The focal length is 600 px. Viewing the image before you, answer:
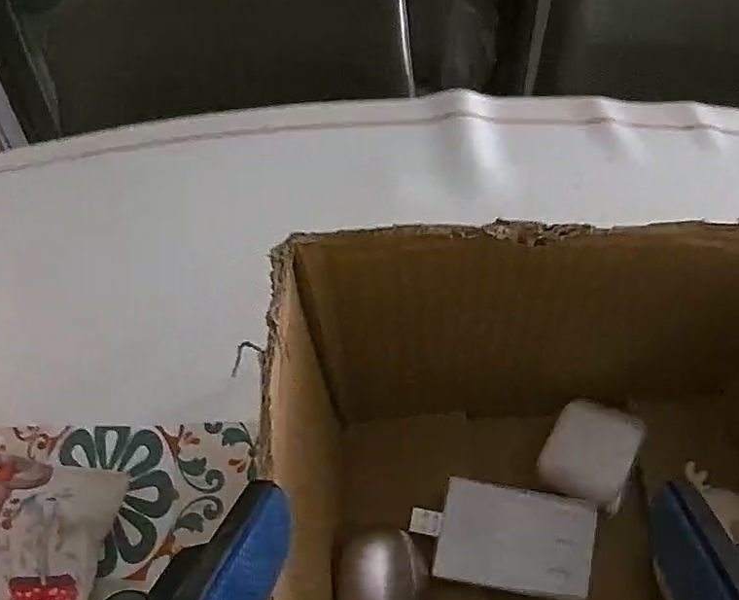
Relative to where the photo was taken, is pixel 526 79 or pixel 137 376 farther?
pixel 526 79

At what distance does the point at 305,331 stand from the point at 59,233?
0.321 meters

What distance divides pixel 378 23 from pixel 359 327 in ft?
1.196

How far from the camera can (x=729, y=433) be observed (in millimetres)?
285

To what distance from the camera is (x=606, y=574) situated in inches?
10.16

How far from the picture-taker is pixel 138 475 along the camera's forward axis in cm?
31.9

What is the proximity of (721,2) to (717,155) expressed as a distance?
0.283 metres

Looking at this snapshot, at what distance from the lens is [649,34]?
601 millimetres

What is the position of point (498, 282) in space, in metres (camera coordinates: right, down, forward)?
(0.047, -0.007, 0.218)

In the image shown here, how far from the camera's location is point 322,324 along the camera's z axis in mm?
239

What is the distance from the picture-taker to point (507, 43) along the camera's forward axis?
1.476m

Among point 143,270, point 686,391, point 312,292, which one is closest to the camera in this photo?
point 312,292

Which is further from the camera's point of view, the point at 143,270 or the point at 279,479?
the point at 143,270

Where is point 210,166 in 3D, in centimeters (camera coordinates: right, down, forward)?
(-13.2, -10.9, 47.2)

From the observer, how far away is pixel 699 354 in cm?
26.4

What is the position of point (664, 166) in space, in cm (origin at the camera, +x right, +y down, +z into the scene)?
(23.9, -11.4, 44.2)

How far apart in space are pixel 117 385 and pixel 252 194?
17.5 centimetres

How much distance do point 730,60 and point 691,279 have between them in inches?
22.34

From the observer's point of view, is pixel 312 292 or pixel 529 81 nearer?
pixel 312 292

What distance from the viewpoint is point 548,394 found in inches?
11.53

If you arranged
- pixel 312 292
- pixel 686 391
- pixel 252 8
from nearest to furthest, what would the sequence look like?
1. pixel 312 292
2. pixel 686 391
3. pixel 252 8

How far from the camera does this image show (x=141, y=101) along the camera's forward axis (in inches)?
21.43

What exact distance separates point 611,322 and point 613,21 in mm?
523
